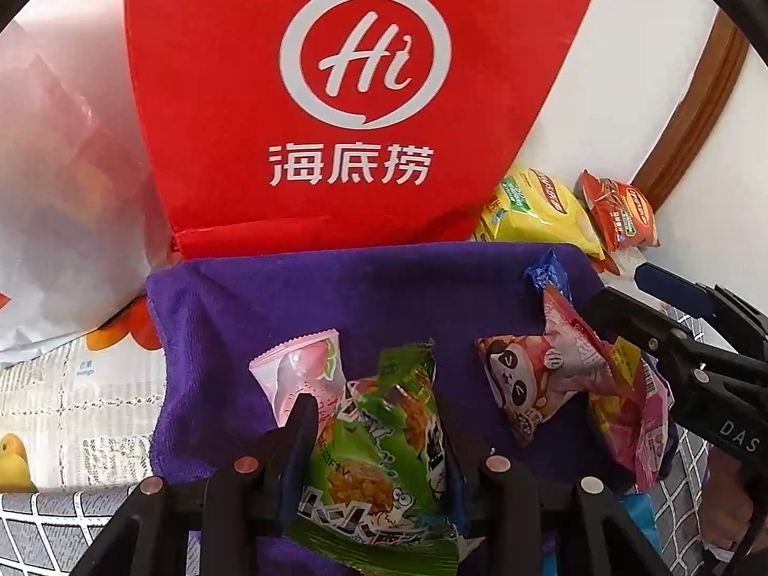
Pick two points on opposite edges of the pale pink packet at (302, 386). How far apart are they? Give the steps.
Actual size ≈ 4.5 cm
Edges: (266, 395), (344, 376)
Size in pixels = √((344 − 266)² + (395 − 376)²) = 80 px
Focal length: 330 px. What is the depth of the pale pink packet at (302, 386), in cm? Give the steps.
Distance from the camera = focal length × actual size ÷ size in pixels = 330 × 4.5 ÷ 80 = 18.6 cm
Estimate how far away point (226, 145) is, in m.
0.139
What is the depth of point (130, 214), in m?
0.159
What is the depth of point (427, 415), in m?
0.090
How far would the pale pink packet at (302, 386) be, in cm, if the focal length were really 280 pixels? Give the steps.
Distance from the camera = focal length × actual size ÷ size in pixels = 280 × 4.5 ÷ 80 = 15.8 cm
